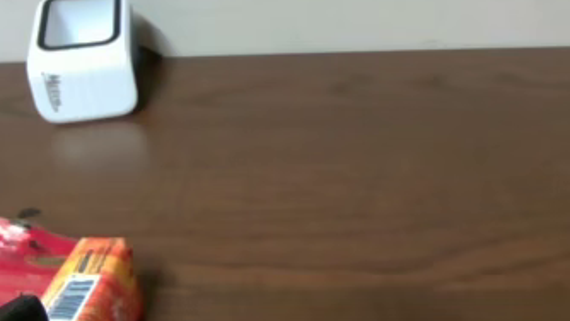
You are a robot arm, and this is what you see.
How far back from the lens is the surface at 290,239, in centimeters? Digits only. 35.6
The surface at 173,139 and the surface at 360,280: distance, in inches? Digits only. 8.7
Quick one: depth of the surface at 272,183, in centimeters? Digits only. 40.8
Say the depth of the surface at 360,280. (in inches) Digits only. 12.6
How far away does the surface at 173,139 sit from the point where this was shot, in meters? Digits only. 0.471
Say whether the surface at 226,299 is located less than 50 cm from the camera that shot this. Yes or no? yes
